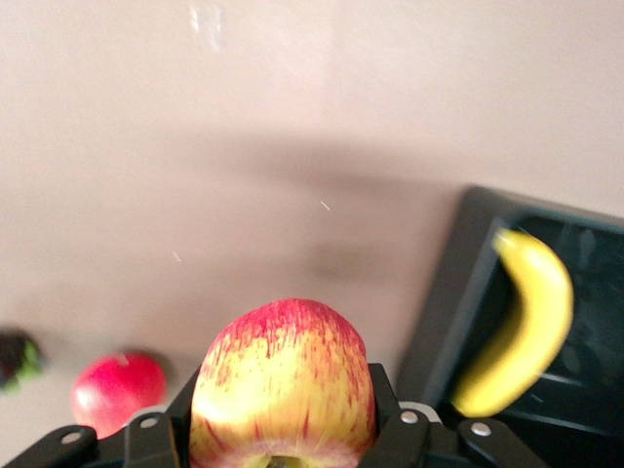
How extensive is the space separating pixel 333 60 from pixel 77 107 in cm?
20.8

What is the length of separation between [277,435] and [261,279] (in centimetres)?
24.7

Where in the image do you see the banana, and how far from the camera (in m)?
[526,327], 0.311 m

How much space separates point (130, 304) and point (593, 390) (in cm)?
46.3

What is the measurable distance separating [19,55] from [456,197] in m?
0.362

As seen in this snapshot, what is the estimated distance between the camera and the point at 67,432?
0.104 m

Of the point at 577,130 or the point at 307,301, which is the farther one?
the point at 577,130

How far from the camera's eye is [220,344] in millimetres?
130

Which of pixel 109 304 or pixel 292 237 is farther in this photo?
pixel 109 304

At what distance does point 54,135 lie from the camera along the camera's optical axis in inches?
12.21

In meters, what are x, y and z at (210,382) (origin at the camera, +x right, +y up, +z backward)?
(-0.033, -0.045, -0.117)

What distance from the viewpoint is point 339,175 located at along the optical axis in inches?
12.26

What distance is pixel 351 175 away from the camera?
311 millimetres

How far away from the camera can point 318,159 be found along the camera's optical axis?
1.009 feet

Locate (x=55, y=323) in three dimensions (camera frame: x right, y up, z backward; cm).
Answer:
(-26.2, -8.6, -37.8)

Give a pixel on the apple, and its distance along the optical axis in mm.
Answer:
[283, 385], 109 mm

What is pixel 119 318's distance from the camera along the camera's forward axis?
14.65 inches

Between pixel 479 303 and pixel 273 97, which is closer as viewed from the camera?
pixel 273 97

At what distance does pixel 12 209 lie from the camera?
336 mm

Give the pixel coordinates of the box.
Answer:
[450,292]
